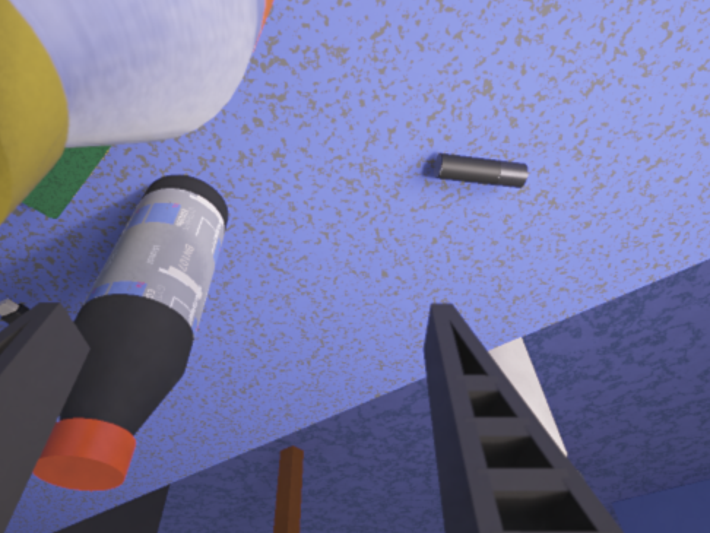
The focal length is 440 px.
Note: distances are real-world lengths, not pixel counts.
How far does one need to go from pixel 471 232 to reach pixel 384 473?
2276mm

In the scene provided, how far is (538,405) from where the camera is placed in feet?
1.651

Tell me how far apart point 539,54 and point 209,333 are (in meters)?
0.291

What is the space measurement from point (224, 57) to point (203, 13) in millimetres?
10

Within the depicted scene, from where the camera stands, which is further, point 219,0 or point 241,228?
point 241,228

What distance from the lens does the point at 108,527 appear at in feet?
3.958

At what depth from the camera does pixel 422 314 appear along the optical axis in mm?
344

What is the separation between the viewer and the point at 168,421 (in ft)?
1.447

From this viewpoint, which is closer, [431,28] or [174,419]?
[431,28]

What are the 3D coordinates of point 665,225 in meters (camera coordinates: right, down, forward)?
(0.203, -0.027, 0.292)

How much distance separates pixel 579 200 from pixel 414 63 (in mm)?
138

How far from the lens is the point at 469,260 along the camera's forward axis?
30.7cm

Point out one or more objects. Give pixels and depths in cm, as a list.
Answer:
- battery [481, 171]: 24.3 cm
- bottle [136, 332]: 17.3 cm
- plug [9, 310]: 31.2 cm

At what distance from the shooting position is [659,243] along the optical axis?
302mm

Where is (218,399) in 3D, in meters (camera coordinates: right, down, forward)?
(-0.129, 0.126, 0.417)

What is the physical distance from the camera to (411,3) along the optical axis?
0.652 ft

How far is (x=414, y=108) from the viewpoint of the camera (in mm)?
232

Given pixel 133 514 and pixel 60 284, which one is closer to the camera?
pixel 60 284
